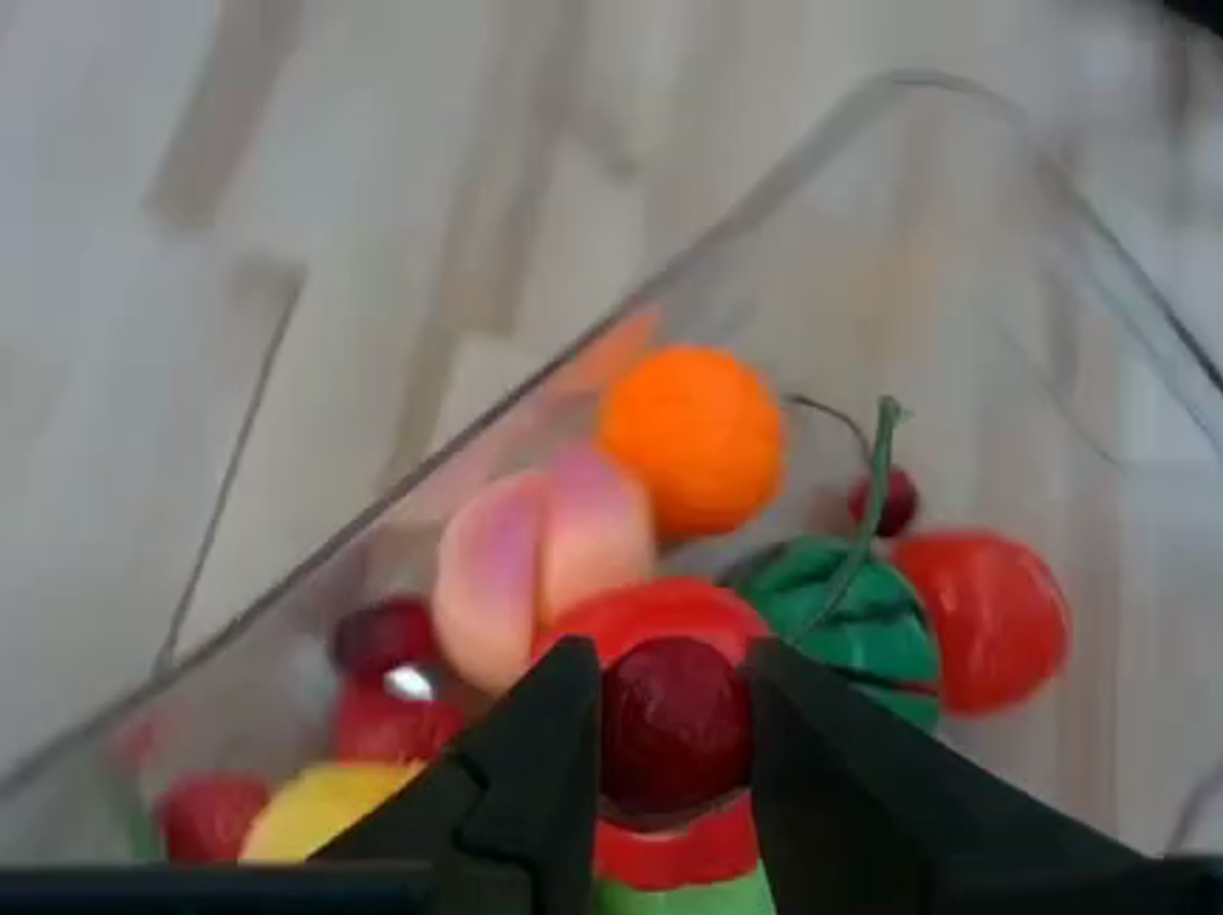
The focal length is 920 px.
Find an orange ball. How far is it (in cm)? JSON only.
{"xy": [693, 413], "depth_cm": 24.0}
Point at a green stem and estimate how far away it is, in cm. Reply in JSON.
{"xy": [837, 591], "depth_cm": 21.5}
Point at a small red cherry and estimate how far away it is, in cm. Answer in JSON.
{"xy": [385, 639], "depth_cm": 22.1}
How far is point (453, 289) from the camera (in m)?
0.267
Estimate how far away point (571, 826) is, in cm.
7.9
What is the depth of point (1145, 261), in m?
0.378
